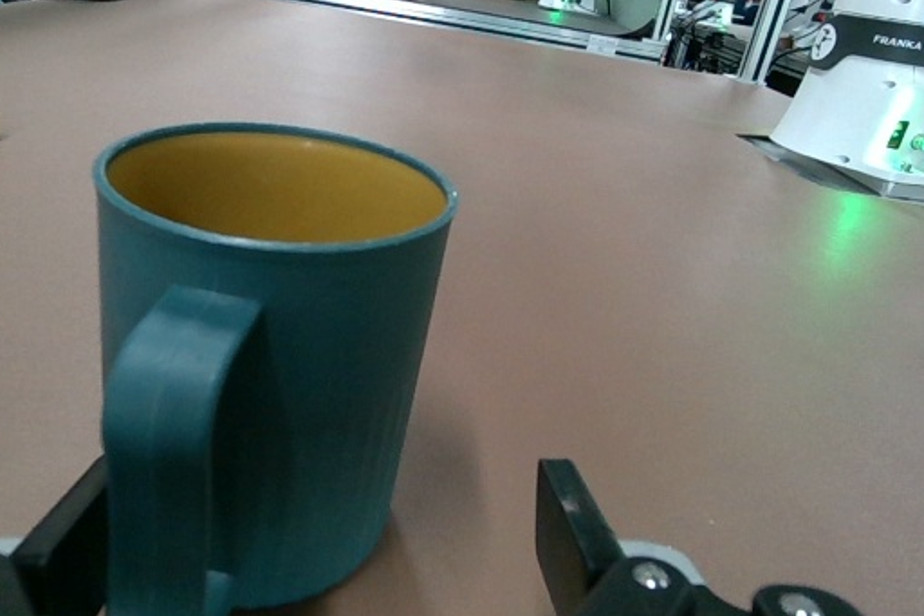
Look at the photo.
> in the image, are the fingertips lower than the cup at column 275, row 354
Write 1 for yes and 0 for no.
1
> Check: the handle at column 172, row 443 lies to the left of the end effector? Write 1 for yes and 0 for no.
1
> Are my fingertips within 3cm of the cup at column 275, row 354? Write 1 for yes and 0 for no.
0
